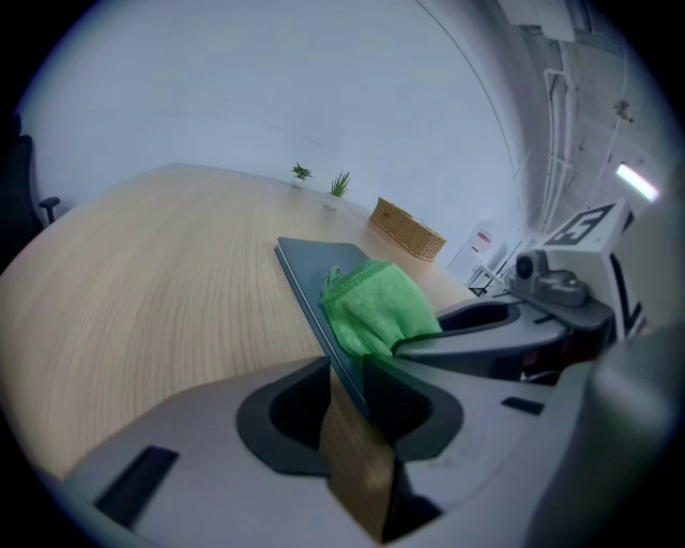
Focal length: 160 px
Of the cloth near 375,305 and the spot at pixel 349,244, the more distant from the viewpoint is the spot at pixel 349,244.
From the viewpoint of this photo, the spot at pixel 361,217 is 61 cm away.
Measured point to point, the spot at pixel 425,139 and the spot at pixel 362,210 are 67 cm apart.
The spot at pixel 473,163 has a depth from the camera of 100 cm.
